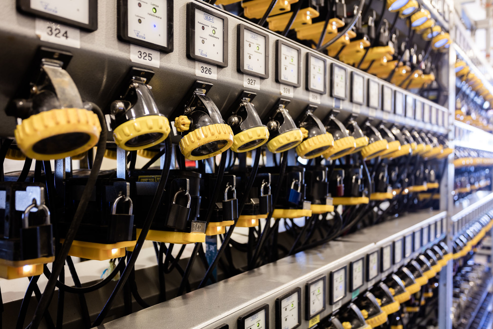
> Work out whether the padlock at (36, 235) or the black power cable at (234, 225) is the more distant one. Reply in plain English.
Given the padlock at (36, 235) and the black power cable at (234, 225), the farther one from the lens is the black power cable.
> From the camera's point of view, which is nearer: the spot at (165, 67) or the mining cap lamp at (52, 110)? Reply in plain English.
Comparing how far the spot at (165, 67) and the mining cap lamp at (52, 110) are from the camera, the nearer is the mining cap lamp at (52, 110).
> Need to know the nearer one: the spot at (352, 274) or the lamp lens at (61, 143). Reply in plain English.
Of the spot at (352, 274) and the lamp lens at (61, 143), the lower depth value goes to the lamp lens at (61, 143).
> how far away is the illuminated yellow bracket at (98, 249) from the camera in this shot
Reply in plain English.
In camera coordinates, the illuminated yellow bracket at (98, 249) has a depth of 62.0 cm.
> If you measured straight from the mining cap lamp at (52, 110) to the lamp lens at (61, 143) with a ruler, what would you get? Reply in plain English.
distance from the mining cap lamp at (52, 110) to the lamp lens at (61, 143) is roughly 4.3 cm
